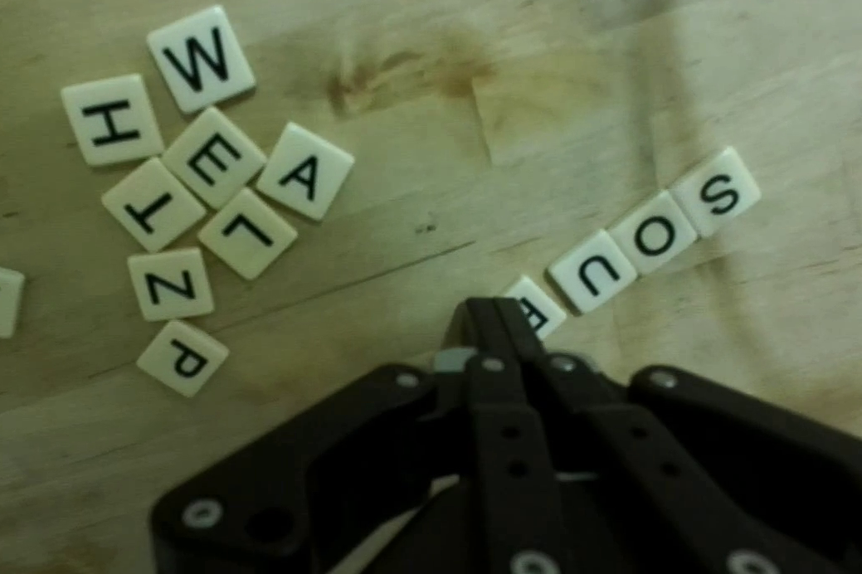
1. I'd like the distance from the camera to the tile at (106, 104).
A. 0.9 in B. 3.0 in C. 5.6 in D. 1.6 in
C
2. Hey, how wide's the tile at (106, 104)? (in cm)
1.9 cm
